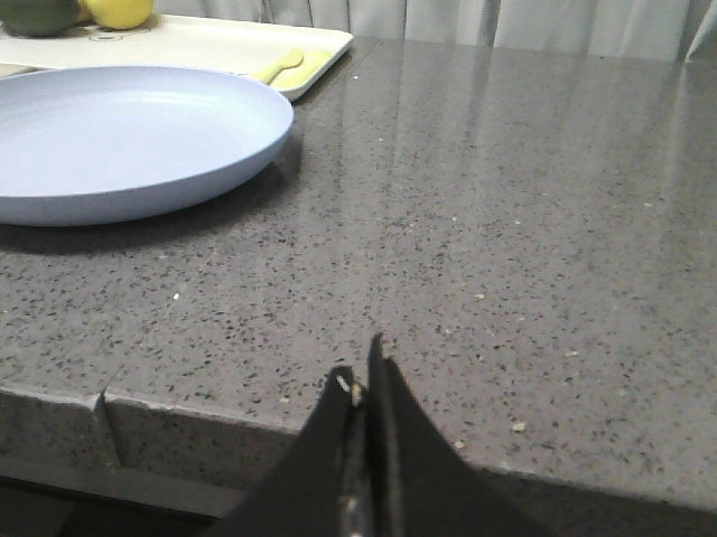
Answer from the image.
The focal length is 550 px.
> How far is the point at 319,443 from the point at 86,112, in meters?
0.39 m
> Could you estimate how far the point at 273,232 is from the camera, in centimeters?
29 cm
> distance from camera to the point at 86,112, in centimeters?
40 cm
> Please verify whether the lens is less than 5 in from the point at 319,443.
yes
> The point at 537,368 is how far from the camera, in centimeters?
21 cm
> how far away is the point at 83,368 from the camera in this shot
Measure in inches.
8 in
